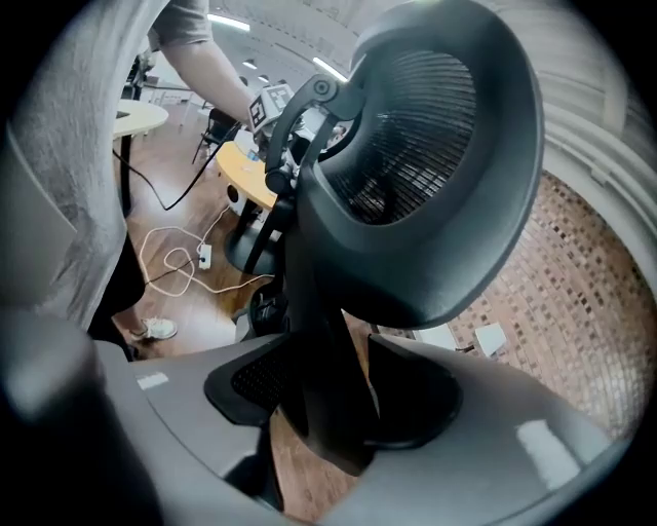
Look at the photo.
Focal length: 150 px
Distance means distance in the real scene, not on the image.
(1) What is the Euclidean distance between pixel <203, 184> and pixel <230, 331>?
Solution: 162.1 centimetres
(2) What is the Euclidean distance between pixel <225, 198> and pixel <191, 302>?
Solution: 120.2 centimetres
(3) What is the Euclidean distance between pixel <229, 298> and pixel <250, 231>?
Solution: 73.5 centimetres
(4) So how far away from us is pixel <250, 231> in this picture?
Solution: 142.4 centimetres
